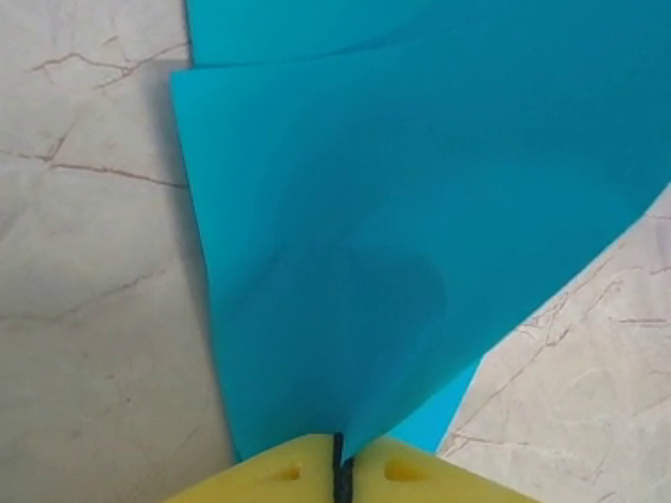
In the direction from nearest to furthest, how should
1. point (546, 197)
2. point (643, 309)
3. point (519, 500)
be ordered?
point (519, 500)
point (546, 197)
point (643, 309)

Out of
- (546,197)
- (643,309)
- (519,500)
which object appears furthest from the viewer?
(643,309)

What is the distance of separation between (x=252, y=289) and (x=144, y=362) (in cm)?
1.6

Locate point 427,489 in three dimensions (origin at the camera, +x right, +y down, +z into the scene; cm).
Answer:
(1.0, 2.5, 7.5)

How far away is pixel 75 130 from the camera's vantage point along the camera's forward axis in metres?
0.078

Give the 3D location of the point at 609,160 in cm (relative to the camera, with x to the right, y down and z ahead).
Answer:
(4.5, -1.5, 11.2)

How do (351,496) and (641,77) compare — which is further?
(641,77)

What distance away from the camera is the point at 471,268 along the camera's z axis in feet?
0.348

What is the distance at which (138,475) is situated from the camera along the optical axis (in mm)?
83

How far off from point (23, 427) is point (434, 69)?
0.074 meters

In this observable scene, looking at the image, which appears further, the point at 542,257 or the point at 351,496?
the point at 542,257

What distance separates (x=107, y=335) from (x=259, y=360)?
0.020m

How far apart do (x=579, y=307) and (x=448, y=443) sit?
0.041 m

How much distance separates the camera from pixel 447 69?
0.106 metres

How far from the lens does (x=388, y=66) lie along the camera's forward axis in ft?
0.335

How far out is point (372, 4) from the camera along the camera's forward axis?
0.102m

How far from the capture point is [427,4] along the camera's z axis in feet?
0.348

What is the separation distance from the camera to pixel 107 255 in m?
0.081

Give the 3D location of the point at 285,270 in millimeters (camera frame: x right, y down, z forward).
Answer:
(-7, 2, 93)

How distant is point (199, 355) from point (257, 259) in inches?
0.56

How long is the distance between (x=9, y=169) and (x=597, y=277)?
0.357 feet

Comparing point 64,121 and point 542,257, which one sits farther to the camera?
point 542,257

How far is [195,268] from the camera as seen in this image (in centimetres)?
8.7
